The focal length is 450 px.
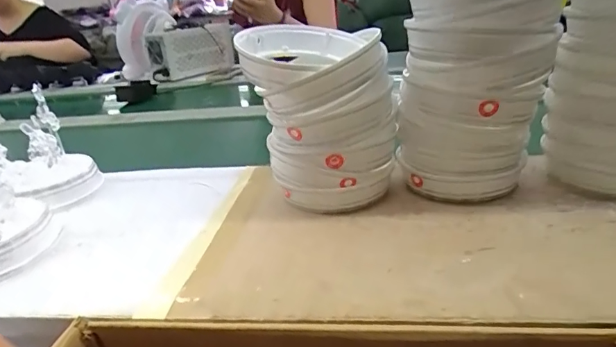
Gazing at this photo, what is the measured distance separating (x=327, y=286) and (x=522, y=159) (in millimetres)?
270

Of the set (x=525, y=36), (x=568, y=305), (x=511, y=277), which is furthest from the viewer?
(x=525, y=36)

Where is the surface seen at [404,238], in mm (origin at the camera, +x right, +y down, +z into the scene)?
(101, 68, 475)

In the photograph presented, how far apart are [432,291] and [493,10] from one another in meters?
0.258

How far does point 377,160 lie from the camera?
50.5 cm

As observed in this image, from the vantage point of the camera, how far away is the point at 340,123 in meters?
0.485

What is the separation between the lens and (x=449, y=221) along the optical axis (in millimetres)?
497

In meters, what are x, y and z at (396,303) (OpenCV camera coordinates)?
(0.074, 0.109, 0.377)

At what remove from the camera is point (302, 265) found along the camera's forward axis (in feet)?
1.489

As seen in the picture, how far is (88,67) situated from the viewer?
159.7cm

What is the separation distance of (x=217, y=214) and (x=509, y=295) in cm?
35.6

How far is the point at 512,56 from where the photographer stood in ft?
1.422

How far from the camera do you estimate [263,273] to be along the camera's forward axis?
1.472 feet

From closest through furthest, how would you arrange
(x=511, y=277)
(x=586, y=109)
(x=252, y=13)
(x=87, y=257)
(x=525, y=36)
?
(x=511, y=277)
(x=525, y=36)
(x=586, y=109)
(x=87, y=257)
(x=252, y=13)

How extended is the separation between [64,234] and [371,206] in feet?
1.247

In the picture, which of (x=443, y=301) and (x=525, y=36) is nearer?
(x=443, y=301)

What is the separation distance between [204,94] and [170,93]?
0.119 metres

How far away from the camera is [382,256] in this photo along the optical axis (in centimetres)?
44.2

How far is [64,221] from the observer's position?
1.911ft

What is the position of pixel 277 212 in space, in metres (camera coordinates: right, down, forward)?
(-0.038, 0.048, 0.565)

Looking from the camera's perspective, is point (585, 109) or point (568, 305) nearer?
point (568, 305)

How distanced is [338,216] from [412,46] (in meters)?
0.217
